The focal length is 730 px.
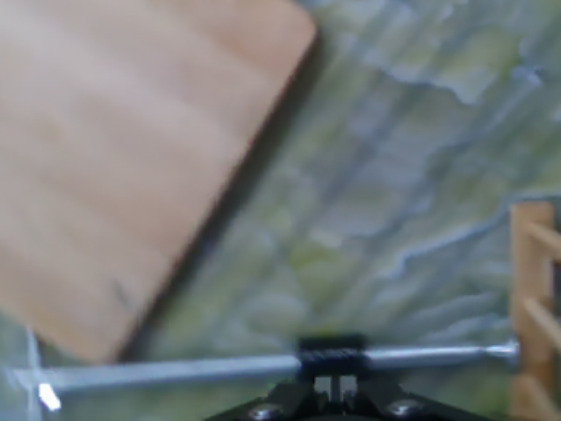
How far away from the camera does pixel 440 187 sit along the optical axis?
0.413m

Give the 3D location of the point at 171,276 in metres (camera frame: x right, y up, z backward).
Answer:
(-0.061, -0.037, -0.423)

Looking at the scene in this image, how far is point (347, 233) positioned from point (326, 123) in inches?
2.55

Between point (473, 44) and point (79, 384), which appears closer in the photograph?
point (473, 44)

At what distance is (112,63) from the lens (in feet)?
1.342

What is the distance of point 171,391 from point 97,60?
0.642 feet

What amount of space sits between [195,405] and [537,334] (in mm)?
204

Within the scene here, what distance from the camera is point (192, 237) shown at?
41.8 centimetres

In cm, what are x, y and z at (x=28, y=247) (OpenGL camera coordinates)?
(-14.1, -2.1, -42.8)

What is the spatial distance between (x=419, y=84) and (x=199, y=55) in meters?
0.125

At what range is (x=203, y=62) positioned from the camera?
0.404 metres

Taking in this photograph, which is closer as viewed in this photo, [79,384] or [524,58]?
[524,58]

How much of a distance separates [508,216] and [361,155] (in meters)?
0.092

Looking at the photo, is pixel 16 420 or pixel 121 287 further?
pixel 16 420

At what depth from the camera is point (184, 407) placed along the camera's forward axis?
445mm

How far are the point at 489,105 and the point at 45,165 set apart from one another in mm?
251

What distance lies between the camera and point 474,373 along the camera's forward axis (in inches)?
16.58

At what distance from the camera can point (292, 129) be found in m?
0.419

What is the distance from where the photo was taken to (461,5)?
402 mm

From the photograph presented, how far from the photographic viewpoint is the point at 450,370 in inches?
16.64

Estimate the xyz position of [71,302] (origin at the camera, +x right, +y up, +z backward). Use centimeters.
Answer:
(-11.8, -5.2, -43.0)
